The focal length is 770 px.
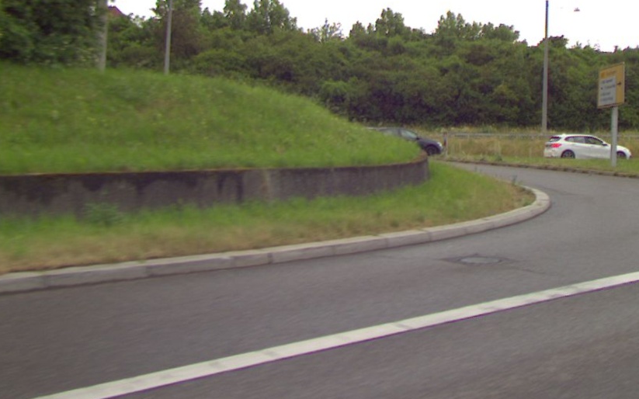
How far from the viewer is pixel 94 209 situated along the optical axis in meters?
9.65

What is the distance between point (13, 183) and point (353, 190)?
18.5 feet

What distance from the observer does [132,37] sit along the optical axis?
216ft

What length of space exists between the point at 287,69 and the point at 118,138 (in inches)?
2059

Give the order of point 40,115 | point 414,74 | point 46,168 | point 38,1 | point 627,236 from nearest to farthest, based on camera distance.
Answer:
1. point 46,168
2. point 627,236
3. point 40,115
4. point 38,1
5. point 414,74

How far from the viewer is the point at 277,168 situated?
12.1 metres

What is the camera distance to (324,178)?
41.8 ft

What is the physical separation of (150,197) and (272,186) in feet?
6.92

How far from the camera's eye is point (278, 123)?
50.0 ft

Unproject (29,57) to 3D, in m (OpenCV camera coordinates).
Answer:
(-5.42, -2.55, 14.37)

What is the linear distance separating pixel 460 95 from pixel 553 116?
25.7ft

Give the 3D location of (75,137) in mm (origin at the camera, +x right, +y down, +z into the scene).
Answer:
(-3729, -917, 11855)

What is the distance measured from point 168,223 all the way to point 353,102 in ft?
170

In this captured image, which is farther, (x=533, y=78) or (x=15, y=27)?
(x=533, y=78)

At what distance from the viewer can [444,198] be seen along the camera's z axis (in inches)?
545

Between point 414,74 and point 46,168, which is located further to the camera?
point 414,74

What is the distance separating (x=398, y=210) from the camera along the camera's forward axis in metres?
12.1

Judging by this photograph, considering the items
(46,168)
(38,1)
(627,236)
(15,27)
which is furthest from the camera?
(38,1)

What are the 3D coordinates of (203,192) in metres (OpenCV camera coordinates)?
(-1.68, -0.11, 11.27)

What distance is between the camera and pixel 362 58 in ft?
216

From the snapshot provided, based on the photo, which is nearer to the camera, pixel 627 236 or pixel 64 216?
pixel 64 216

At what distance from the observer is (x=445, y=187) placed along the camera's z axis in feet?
50.0

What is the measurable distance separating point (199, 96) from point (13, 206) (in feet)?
20.1
